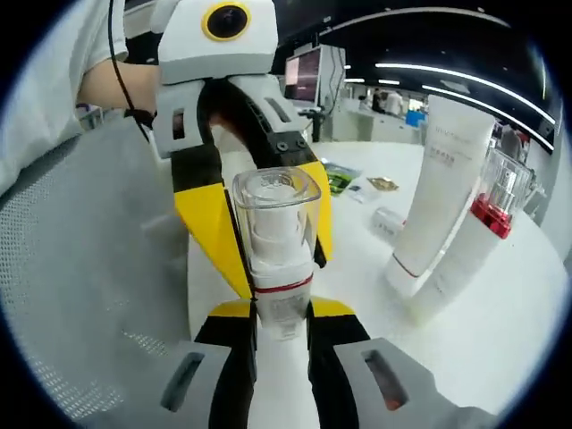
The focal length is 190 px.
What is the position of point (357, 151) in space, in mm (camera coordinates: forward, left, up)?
(601, -262, 223)

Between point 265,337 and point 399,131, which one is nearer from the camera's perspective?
point 265,337

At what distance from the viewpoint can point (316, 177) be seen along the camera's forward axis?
89mm

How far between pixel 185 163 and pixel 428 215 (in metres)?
0.170

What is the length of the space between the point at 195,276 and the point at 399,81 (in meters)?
5.474

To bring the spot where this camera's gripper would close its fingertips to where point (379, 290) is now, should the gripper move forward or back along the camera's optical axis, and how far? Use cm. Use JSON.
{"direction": "forward", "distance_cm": 4.3}

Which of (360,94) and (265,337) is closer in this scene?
(265,337)

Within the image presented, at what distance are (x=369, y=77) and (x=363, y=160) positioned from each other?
4960 mm

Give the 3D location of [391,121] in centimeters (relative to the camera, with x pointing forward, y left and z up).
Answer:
(225.9, -162.4, 141.7)

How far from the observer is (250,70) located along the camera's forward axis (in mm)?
99

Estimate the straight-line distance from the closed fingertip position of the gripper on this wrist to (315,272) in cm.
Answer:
7.4

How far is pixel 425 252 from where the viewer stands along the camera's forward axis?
129mm

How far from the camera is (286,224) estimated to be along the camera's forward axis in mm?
60

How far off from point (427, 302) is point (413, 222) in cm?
7.5

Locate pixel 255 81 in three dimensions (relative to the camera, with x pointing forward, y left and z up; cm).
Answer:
(10.5, 1.9, 9.1)

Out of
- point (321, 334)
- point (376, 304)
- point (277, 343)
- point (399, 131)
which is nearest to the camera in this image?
point (321, 334)

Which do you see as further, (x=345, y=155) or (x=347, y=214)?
(x=345, y=155)

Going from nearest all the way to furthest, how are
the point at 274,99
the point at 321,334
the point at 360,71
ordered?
the point at 321,334, the point at 274,99, the point at 360,71

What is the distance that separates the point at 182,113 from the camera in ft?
0.263

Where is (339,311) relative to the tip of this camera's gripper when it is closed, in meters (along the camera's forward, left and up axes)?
(-0.044, -0.017, 0.007)

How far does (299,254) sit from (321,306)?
0.128 ft

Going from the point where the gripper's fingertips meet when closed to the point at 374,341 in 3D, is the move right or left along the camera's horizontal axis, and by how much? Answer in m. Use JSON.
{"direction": "right", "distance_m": 0.024}

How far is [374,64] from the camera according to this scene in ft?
10.564

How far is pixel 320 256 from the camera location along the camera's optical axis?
0.275 feet

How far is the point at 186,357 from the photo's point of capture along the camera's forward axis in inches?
1.81

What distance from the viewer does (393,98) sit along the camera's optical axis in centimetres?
300.7

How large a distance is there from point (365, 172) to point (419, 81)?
505.6cm
